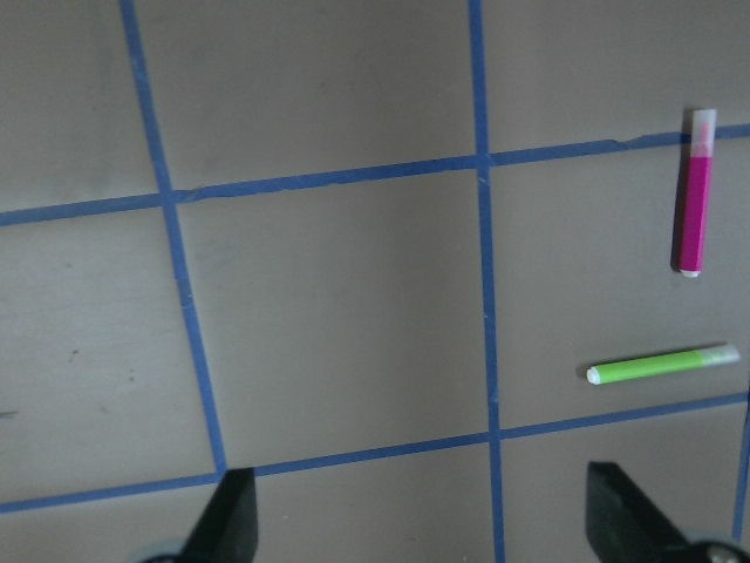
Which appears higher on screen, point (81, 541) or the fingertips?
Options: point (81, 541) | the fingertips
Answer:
the fingertips
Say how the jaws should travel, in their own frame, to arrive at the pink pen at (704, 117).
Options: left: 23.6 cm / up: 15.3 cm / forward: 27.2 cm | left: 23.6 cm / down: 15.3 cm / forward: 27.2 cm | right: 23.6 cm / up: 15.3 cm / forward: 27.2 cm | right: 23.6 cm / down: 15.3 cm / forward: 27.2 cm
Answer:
right: 23.6 cm / up: 15.3 cm / forward: 27.2 cm
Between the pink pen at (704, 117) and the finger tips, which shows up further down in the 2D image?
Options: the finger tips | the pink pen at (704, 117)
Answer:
the finger tips
